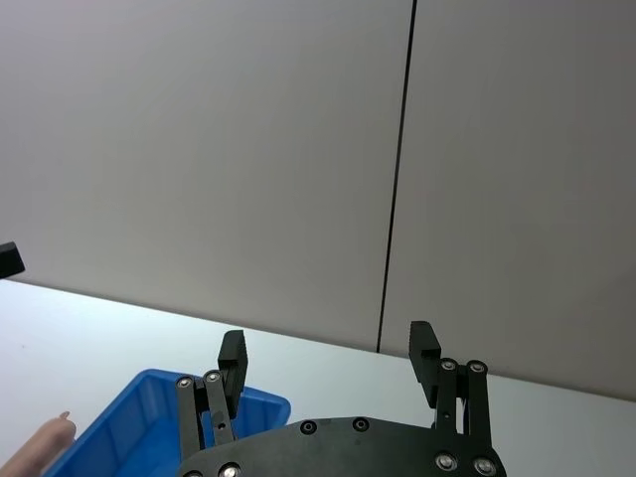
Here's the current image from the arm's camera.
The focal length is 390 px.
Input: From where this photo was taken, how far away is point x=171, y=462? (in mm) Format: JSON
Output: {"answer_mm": 407}
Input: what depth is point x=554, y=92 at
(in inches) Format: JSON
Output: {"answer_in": 15.9}
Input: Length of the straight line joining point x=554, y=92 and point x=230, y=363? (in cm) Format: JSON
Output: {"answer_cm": 42.7}
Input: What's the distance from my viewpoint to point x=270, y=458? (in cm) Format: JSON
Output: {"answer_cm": 10.4}
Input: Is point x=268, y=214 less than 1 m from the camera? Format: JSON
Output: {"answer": true}
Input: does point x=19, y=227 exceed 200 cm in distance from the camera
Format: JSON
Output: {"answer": false}
